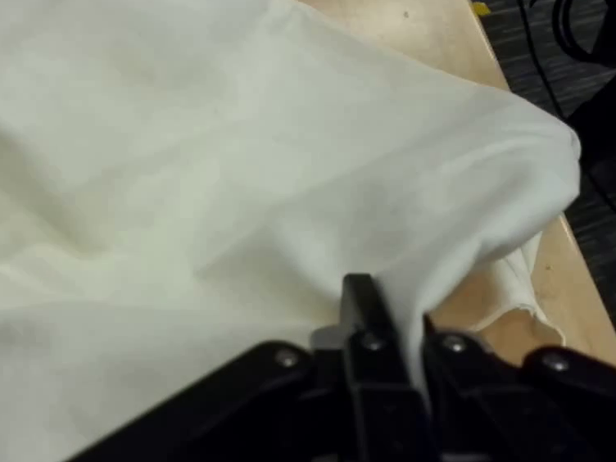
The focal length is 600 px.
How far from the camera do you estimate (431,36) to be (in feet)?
1.28

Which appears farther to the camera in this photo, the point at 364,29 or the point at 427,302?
the point at 364,29

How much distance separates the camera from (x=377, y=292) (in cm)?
15.6

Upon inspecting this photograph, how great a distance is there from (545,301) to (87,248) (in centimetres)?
23.3

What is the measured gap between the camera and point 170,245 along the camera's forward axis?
8.49 inches

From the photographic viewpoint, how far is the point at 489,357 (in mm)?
125

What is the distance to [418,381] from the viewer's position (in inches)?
4.91

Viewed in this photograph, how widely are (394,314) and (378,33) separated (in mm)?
275

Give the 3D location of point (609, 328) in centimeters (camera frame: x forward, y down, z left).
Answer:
(32.1, 5.1, -15.7)

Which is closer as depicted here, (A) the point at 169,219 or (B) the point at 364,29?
(A) the point at 169,219

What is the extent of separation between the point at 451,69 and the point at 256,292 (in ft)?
0.77

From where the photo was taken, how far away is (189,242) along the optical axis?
8.50 inches

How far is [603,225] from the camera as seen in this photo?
1438 mm

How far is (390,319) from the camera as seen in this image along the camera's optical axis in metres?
0.14

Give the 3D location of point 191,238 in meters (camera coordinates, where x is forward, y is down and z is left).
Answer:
(0.216, 0.003, 0.042)

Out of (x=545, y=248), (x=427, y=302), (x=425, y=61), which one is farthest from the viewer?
(x=425, y=61)

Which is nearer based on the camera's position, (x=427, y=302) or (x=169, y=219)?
(x=427, y=302)

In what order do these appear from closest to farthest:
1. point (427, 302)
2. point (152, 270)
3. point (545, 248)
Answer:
point (427, 302)
point (152, 270)
point (545, 248)

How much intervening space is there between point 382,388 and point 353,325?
4.5cm

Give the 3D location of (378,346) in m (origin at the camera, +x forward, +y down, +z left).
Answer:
(0.125, 0.024, -0.015)

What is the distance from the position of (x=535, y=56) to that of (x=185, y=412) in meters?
1.54

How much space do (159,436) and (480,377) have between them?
2.38 inches

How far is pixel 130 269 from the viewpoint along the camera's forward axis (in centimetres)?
21.2
